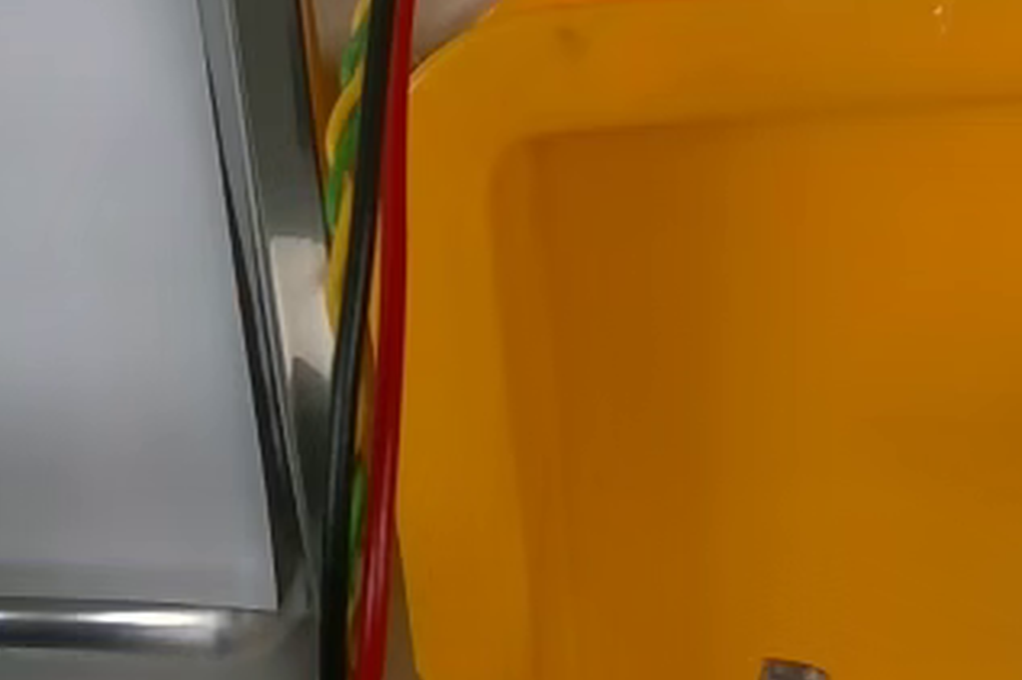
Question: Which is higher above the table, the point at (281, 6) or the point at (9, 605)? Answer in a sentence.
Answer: The point at (281, 6) is higher.

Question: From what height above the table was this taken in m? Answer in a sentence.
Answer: It's 0.214 meters up.

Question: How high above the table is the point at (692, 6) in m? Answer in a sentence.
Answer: Its height is 0.066 meters.

